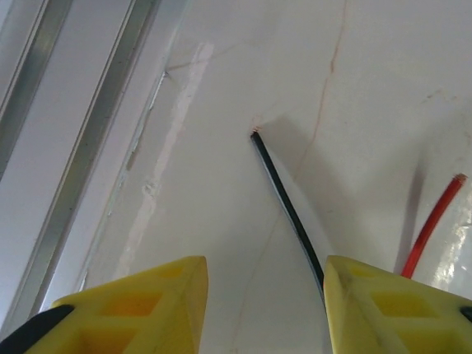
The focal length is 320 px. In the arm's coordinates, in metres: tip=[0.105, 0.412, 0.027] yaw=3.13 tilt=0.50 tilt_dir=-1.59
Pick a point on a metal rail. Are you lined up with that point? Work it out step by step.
Metal rail: at (58, 99)
Going straight down, the gripper lands at: (266, 258)
Error right in the image: about -0.074 m
Error up in the image: about 0.054 m
Image right, in the arm's axes = (cos(yaw), sin(yaw)) = (cos(3.13), sin(3.13)) = (-1.000, 0.012)
Image up, in the arm's axes = (-sin(yaw), cos(yaw)) = (-0.012, -1.000)
Move = error right * image right + error up * image up = -0.074 * (-1.000, 0.012) + 0.054 * (-0.012, -1.000) = (0.073, -0.055) m
Goal = tip + move = (0.105, 0.412) + (0.073, -0.055) = (0.178, 0.357) m
Length of the move = sqrt(0.073^2 + (-0.055)^2) = 0.091 m
Lined up (within 0.02 m)? 0.091 >= 0.02, so no
